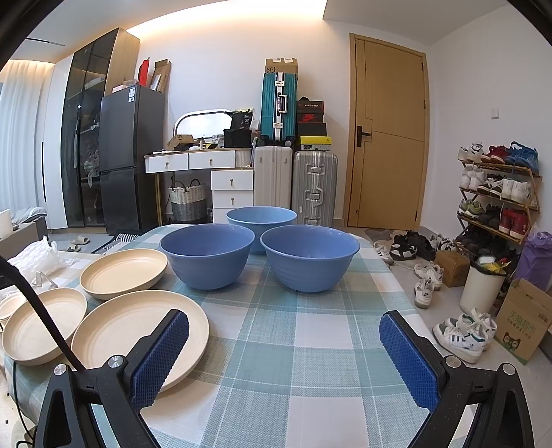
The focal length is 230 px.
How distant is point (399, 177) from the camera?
96.78 inches

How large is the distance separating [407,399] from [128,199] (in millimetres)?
2553

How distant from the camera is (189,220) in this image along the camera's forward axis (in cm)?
212.9

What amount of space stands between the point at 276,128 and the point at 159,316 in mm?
1894

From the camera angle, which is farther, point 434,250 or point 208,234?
point 434,250

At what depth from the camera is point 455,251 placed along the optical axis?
4.811ft

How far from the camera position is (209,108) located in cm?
230.0

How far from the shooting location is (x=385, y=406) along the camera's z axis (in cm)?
17.0

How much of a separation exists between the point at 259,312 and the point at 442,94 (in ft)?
10.135

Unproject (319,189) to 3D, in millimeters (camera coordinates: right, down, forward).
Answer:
(364, -293, 1929)

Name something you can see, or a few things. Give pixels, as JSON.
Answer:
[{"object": "bowls", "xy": [207, 254]}, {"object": "shoe rack", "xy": [500, 198]}]

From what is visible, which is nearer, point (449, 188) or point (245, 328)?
point (245, 328)

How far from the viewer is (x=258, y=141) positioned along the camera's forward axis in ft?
6.345

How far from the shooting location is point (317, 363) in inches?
9.65

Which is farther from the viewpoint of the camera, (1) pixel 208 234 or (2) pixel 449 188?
(2) pixel 449 188

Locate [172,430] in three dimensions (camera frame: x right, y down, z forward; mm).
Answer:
(-106, 197, 140)

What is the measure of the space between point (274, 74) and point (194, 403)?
2.304m

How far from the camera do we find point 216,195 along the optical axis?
204.2 centimetres
